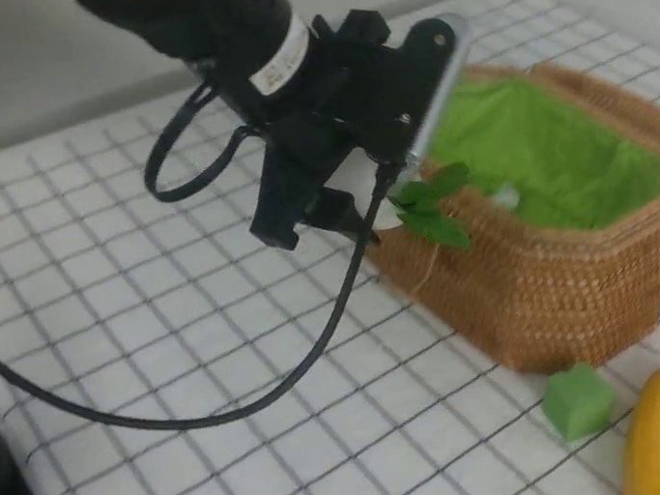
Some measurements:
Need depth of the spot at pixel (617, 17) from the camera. approximately 1094 mm
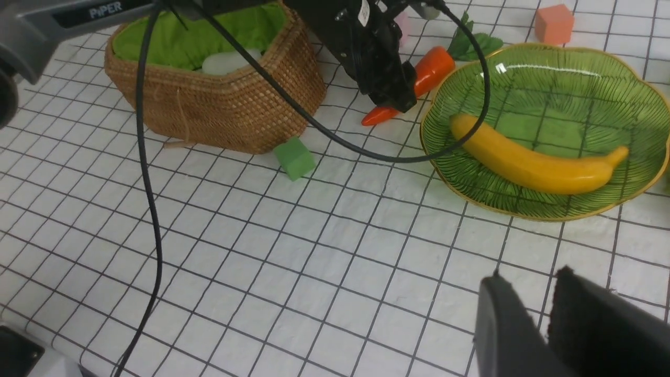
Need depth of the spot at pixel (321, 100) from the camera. approximately 660 mm
